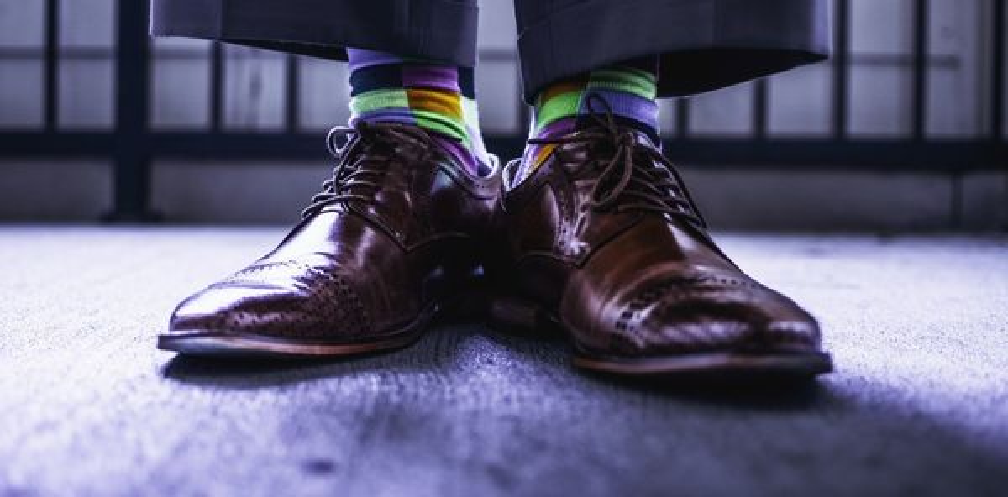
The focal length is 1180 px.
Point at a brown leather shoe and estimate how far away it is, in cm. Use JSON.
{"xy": [635, 267], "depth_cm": 67.8}
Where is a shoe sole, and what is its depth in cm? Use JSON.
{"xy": [664, 365], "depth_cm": 62.3}
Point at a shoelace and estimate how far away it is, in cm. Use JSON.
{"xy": [630, 170], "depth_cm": 72.9}
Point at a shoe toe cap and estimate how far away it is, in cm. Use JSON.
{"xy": [714, 323], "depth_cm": 61.7}
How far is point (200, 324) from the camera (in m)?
0.665
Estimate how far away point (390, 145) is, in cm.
80.2
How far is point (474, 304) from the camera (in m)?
0.880
